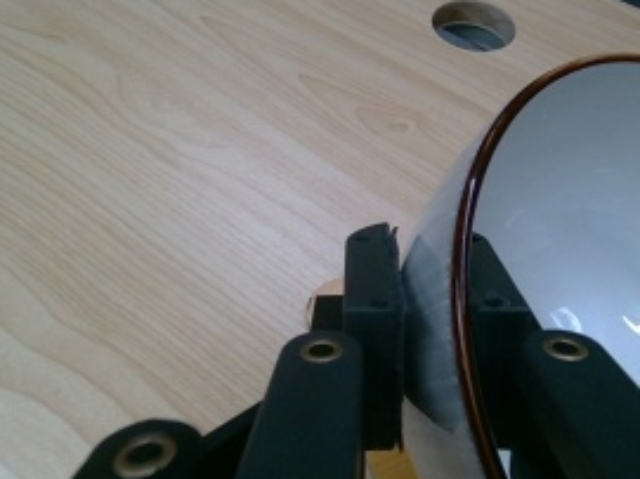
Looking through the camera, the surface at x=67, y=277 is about twenty-one centimetres away.
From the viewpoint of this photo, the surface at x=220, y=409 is eighteen centimetres away.
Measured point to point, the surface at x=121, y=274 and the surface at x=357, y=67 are sixteen centimetres apart.
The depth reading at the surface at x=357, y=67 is twenty-seven centimetres.
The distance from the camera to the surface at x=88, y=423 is eighteen centimetres.
